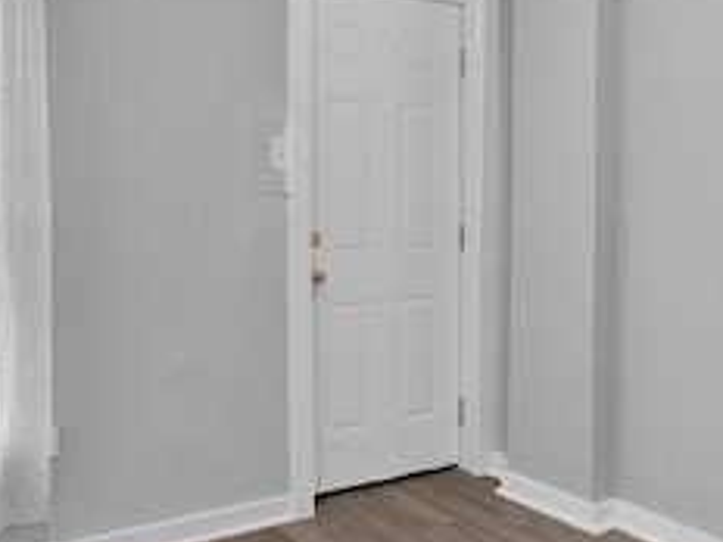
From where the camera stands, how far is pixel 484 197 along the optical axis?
13.3 feet

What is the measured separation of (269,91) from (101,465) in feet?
5.07

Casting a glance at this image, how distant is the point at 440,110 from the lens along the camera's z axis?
405 cm

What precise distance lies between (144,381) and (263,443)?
590mm

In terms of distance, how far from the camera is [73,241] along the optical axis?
9.77ft

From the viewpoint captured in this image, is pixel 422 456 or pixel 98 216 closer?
pixel 98 216

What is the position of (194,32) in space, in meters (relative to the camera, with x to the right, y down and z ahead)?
(-0.64, -0.91, 3.17)

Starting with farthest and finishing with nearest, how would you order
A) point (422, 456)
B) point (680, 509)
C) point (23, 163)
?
point (422, 456) → point (680, 509) → point (23, 163)

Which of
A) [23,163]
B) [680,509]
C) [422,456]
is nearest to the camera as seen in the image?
[23,163]

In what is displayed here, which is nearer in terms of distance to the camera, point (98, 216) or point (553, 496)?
point (98, 216)

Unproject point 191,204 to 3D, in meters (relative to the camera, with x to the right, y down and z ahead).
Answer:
(-0.66, -0.26, 3.23)

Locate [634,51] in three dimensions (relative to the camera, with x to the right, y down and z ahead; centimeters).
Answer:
(107, -88, 341)

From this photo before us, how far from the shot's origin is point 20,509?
9.34 ft

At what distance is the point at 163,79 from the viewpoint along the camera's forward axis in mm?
3118

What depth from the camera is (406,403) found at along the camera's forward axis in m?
4.07

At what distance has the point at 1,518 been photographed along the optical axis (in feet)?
9.21

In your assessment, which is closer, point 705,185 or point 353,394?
point 705,185

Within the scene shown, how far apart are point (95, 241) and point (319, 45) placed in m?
1.30

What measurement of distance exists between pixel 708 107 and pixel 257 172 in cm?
170

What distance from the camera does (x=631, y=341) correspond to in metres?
3.52

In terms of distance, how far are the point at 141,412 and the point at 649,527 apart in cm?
198

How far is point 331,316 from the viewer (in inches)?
150

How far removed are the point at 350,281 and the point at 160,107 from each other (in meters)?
1.20
